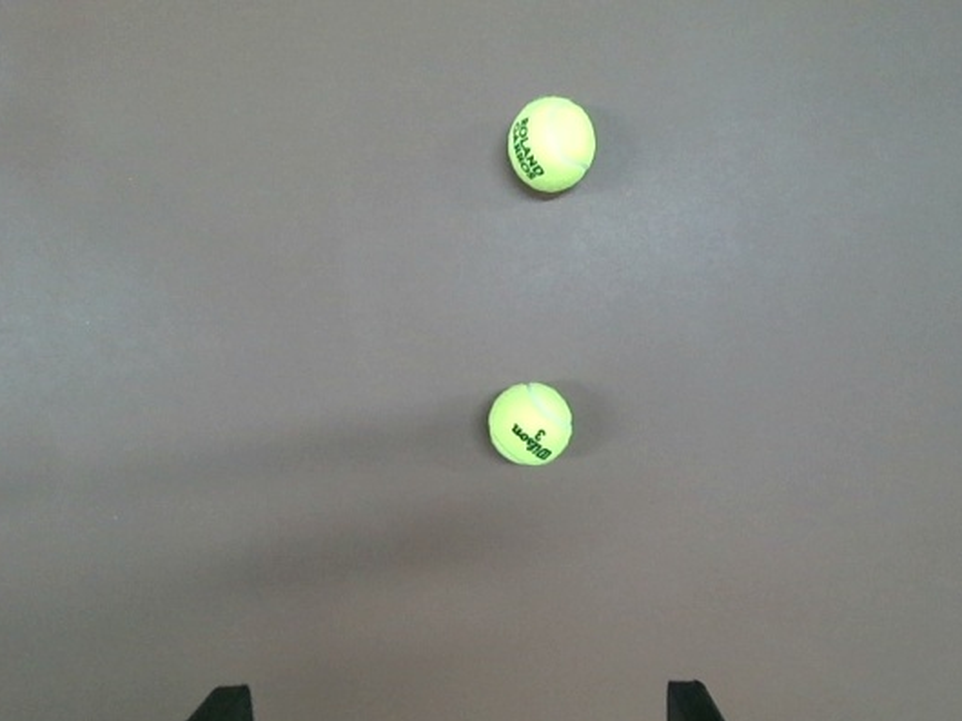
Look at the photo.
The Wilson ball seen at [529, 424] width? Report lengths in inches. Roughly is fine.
3in, roughly.

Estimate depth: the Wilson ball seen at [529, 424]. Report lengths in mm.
It's 558mm away.

